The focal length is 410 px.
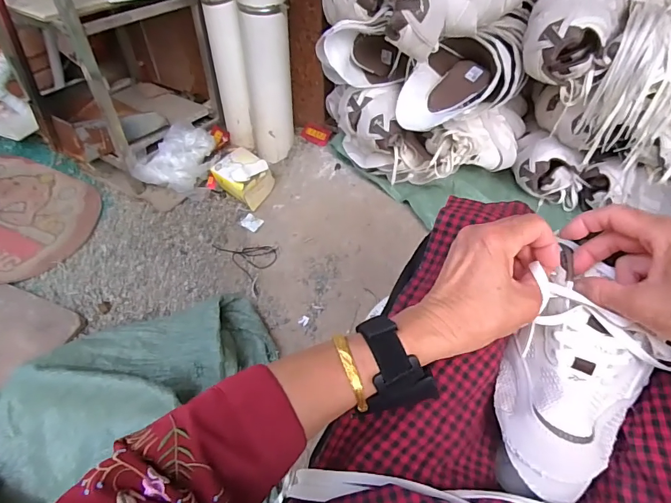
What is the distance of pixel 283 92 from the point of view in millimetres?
1054

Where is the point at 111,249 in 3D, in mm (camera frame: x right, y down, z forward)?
(-554, -6, 1025)

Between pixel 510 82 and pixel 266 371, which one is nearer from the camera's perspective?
pixel 266 371

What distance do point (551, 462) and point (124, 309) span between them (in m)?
0.873

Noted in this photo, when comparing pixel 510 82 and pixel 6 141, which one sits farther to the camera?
pixel 6 141

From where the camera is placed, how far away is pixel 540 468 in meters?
0.322

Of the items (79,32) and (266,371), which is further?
(79,32)

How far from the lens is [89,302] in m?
0.922

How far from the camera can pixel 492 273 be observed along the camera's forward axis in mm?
292

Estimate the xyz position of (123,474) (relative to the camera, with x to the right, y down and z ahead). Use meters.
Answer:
(-0.117, 0.123, 0.229)

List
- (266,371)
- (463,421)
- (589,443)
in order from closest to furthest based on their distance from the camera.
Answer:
1. (266,371)
2. (589,443)
3. (463,421)

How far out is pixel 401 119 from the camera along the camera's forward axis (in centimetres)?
81.0

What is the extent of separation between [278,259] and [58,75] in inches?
39.29

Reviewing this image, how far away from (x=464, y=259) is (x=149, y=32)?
139.2cm

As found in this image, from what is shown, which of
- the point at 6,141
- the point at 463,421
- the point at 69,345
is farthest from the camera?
the point at 6,141

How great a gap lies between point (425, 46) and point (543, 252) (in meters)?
0.527

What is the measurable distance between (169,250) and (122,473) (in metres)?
0.854

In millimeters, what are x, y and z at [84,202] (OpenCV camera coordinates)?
(-679, -134, 1124)

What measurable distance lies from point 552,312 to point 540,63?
0.583m

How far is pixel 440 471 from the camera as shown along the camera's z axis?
1.130 ft

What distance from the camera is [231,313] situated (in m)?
0.862

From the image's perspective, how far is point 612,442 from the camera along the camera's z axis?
1.112ft

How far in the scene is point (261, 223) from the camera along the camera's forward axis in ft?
3.514
